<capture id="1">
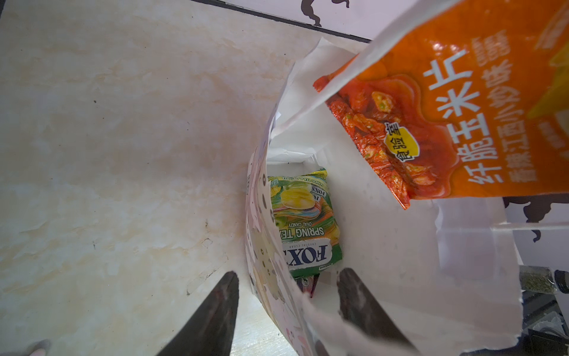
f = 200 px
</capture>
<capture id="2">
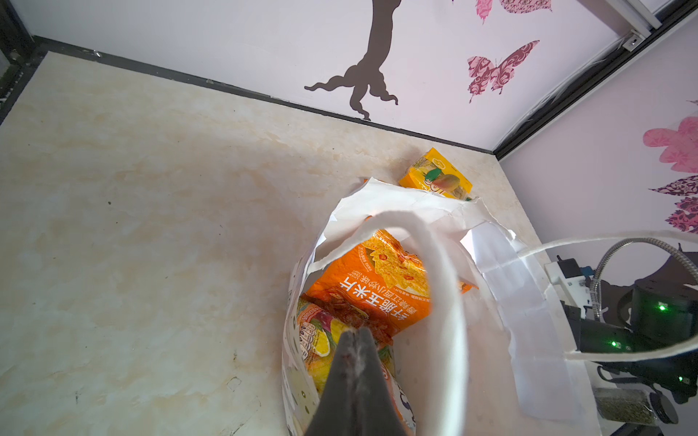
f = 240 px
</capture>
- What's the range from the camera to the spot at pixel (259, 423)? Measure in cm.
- I'd estimate 28.5 cm.
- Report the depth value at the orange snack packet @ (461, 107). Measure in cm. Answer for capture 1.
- It's 10.1 cm away.
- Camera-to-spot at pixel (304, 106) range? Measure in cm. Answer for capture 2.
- I'd estimate 60.2 cm.
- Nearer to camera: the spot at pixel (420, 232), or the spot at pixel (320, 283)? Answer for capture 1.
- The spot at pixel (420, 232), I think.
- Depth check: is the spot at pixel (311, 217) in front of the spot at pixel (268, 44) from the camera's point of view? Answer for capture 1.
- Yes
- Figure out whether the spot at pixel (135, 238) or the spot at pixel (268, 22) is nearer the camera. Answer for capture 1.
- The spot at pixel (135, 238) is in front.
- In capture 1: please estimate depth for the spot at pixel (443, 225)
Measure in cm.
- Its depth is about 18.1 cm.
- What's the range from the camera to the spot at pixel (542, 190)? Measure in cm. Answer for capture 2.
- Looks like 78.1 cm.
